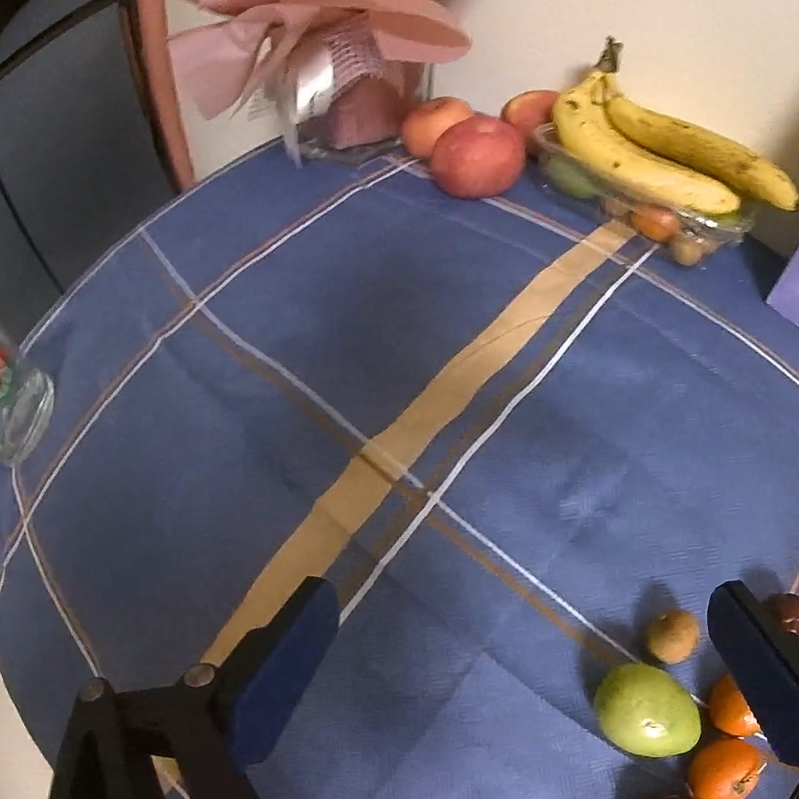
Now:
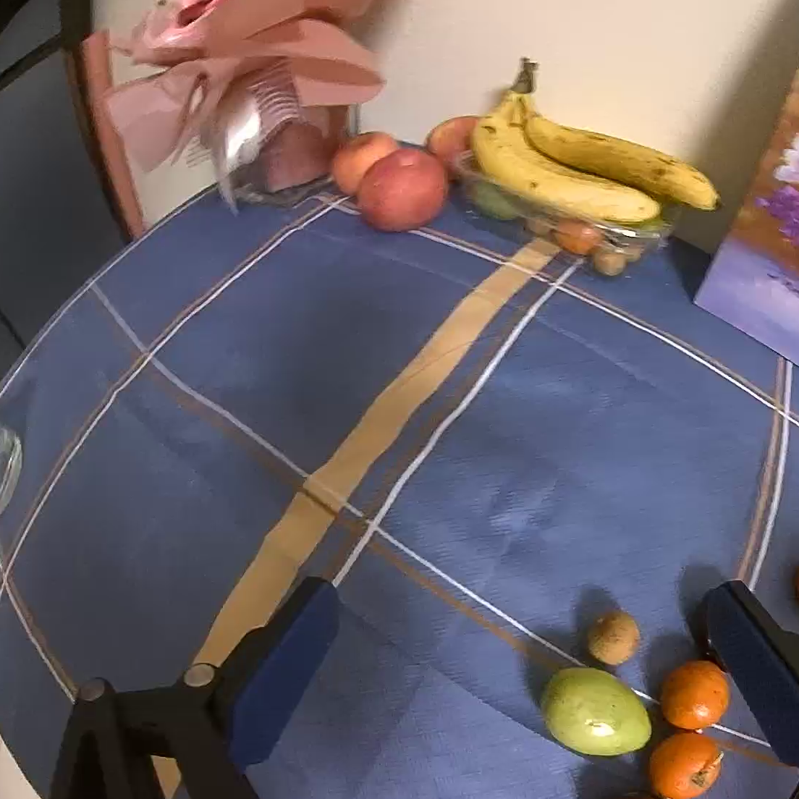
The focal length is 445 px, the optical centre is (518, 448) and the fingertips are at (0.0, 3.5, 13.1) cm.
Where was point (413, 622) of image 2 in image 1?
[469, 603]
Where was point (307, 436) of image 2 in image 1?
[368, 398]
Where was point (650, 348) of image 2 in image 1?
[724, 343]
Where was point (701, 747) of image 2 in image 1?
[747, 755]
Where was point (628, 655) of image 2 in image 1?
[686, 655]
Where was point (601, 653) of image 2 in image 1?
[660, 651]
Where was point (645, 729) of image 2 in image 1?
[696, 733]
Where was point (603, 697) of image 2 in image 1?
[661, 697]
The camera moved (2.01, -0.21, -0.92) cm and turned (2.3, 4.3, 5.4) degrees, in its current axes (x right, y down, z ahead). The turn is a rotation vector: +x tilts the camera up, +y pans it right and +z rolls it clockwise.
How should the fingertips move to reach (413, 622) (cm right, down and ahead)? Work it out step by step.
In image 1: (469, 603)
Lens distortion: too large to triangulate
Depth ≈ 19.5 cm
Right of the camera ≈ -5.0 cm
Down from the camera ≈ 8.2 cm
Offset = (right, down, depth) − fingertips = (-5.0, 8.2, 19.5) − (0.0, 3.5, 13.1) = (-5.0, 4.7, 6.4) cm
Between the fingers? no
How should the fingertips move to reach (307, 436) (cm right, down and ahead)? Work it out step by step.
In image 1: (368, 398)
Lens distortion: too large to triangulate
Depth ≈ 23.3 cm
Right of the camera ≈ -12.0 cm
Down from the camera ≈ -0.7 cm
Offset = (right, down, depth) − fingertips = (-12.0, -0.7, 23.3) − (0.0, 3.5, 13.1) = (-12.0, -4.2, 10.2) cm
Between the fingers? no
